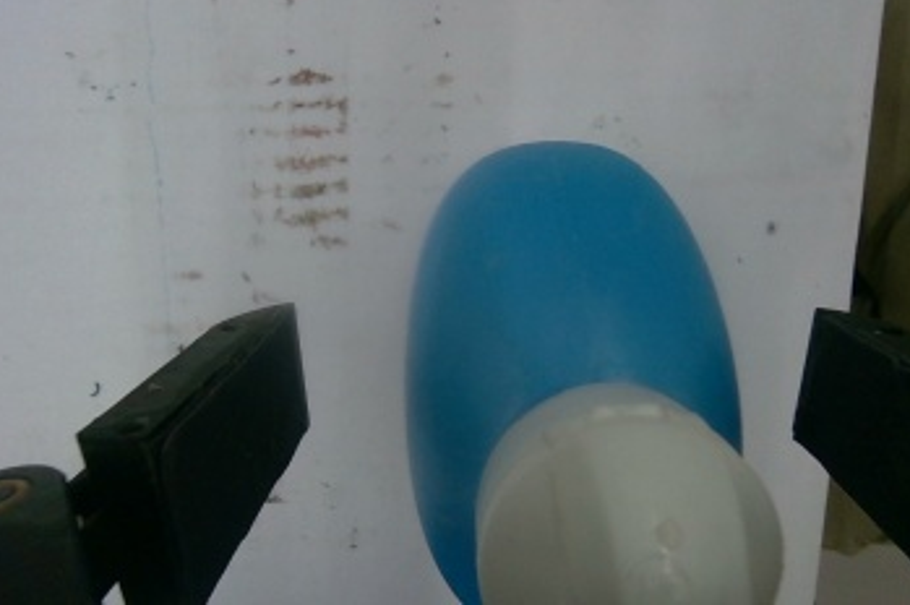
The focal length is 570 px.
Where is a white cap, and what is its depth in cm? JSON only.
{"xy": [629, 517], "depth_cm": 5.3}
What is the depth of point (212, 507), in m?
0.070
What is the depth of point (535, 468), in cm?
5.9
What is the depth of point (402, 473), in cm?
25.1
